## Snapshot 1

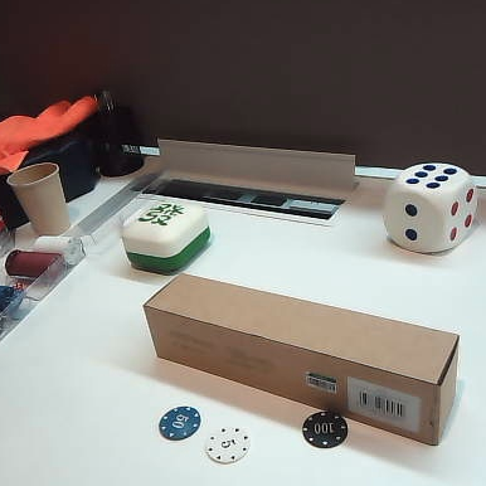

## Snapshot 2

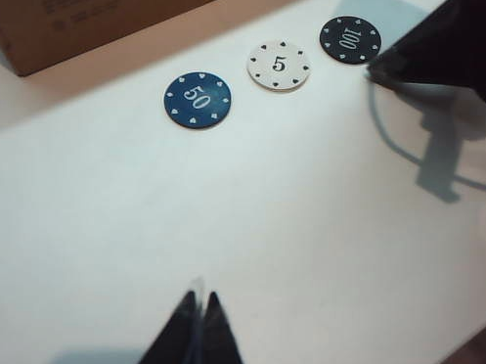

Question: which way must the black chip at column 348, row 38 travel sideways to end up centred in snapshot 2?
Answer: Left

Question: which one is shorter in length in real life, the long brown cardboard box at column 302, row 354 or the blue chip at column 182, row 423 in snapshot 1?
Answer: The blue chip

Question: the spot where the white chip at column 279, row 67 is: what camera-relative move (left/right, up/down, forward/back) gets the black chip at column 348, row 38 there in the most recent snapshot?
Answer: Left: 4.5 cm, then down: 2.0 cm, then back: 1.4 cm

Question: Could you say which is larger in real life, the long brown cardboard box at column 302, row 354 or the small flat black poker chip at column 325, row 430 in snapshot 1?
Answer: The long brown cardboard box

